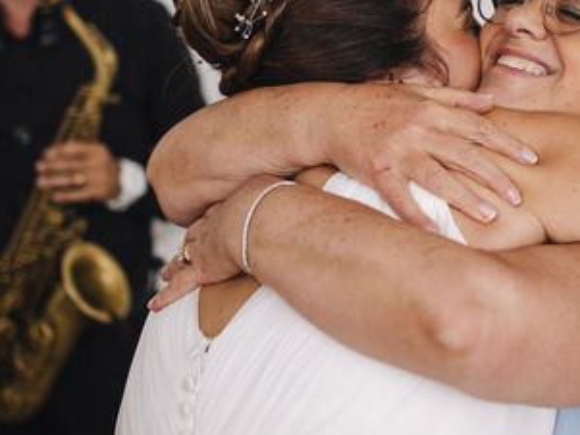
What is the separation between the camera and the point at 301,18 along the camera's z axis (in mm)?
1281

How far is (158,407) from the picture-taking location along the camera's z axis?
126 cm

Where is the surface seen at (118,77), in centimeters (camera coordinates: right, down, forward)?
(-38, -31, 271)

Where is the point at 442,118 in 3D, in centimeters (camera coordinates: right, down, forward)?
(15, -10, 118)

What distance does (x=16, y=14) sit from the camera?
2818 mm

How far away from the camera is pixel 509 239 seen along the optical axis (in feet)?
3.74

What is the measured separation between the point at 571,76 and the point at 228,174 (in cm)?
45

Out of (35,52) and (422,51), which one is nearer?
(422,51)

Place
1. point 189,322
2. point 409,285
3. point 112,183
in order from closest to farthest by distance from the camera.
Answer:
point 409,285 < point 189,322 < point 112,183

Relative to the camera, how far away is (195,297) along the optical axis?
132 centimetres

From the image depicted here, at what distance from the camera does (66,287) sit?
8.77ft

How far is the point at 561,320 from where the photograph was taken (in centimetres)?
106

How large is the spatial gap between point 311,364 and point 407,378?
9cm

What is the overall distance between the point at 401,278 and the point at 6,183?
1.84m

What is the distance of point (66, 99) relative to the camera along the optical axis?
2.70 m

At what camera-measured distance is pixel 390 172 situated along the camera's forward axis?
115 centimetres

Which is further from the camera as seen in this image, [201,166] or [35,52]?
[35,52]

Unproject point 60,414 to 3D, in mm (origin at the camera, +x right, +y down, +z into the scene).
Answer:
(-498, 430, 2680)

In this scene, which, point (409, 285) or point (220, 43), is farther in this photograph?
point (220, 43)

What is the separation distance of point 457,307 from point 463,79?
45cm

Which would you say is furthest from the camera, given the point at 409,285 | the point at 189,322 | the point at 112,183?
the point at 112,183

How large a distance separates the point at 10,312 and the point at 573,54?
5.66 feet

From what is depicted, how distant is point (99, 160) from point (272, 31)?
1.33m
